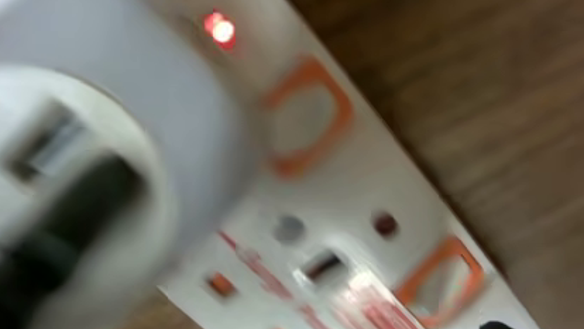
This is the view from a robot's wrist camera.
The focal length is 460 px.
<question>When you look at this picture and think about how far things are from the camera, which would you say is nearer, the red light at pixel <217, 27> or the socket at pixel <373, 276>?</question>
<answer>The red light</answer>
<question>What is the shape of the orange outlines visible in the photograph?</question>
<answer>Four-sided with rounded corners</answer>
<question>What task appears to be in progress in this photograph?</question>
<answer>Handling a plugged-in charging adapter</answer>
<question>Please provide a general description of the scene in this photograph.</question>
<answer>A white power strip with orange markings and a glowing red light lies diagonally on a brown, wood-grained surface. A white adapter with a black cable or connector attached covers part of the strip on the left. The image is noticeably blurred.</answer>
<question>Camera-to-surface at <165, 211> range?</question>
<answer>6.7 cm</answer>
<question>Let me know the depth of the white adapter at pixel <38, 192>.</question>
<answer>6.3 cm</answer>
